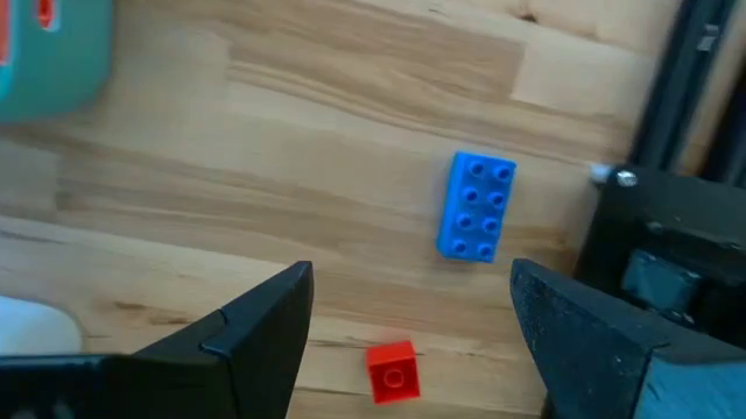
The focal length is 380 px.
> Compared to the small red block at (392, 373), which way vertically is the blue block at (477, 206) in the image, down or up?
Up.
> Is the blue block at (477, 206) narrow enough to fit in the gripper, which opens to 2.1 centimetres? Yes or no?
No.
